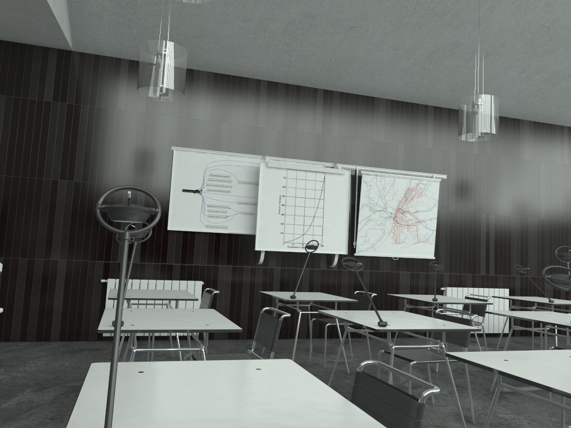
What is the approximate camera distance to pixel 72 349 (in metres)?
4.99

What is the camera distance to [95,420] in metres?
1.12

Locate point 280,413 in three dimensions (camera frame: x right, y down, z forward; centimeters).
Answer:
(-1, 50, 123)

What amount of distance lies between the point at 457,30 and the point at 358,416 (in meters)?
5.44

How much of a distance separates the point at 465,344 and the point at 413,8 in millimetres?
3695

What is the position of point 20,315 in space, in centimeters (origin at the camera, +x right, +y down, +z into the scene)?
(-282, 108, 526)

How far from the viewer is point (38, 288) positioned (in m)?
5.32

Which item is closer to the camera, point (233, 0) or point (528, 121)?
point (233, 0)

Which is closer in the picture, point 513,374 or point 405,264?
point 513,374

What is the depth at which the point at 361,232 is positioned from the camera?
21.1 ft

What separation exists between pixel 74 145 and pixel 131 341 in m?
3.72

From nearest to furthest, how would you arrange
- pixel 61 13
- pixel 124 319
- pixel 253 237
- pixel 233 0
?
pixel 124 319 < pixel 61 13 < pixel 233 0 < pixel 253 237

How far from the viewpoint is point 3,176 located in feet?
17.4

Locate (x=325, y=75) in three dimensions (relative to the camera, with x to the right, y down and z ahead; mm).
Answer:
(509, -1769, 6311)

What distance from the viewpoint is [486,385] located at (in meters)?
4.25

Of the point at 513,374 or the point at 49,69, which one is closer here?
the point at 513,374

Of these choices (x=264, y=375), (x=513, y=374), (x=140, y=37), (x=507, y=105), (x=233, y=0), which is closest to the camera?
(x=264, y=375)

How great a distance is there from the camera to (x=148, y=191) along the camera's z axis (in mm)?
1228

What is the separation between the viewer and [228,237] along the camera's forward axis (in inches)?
236

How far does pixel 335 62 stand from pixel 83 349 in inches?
170

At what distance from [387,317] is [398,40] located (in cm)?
371

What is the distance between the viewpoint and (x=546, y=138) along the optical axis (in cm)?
765

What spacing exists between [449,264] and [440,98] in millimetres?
2328
